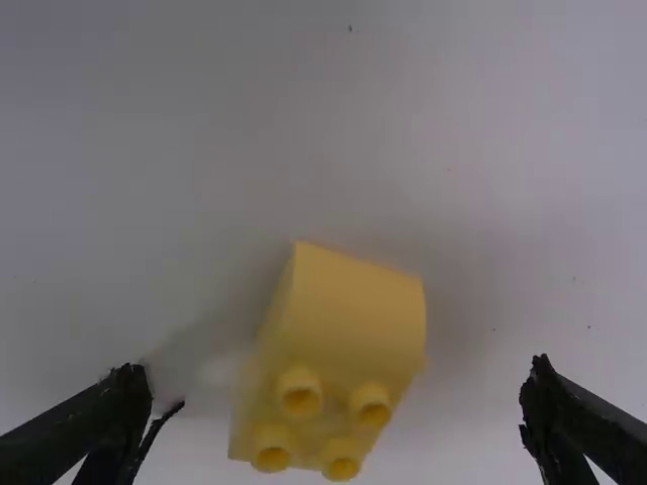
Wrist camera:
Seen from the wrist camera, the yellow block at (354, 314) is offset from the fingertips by 4 mm to the right.
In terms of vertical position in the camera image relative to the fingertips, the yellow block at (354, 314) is further up.
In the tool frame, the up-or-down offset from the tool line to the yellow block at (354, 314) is 26 mm up.
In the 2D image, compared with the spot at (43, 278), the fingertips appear lower.
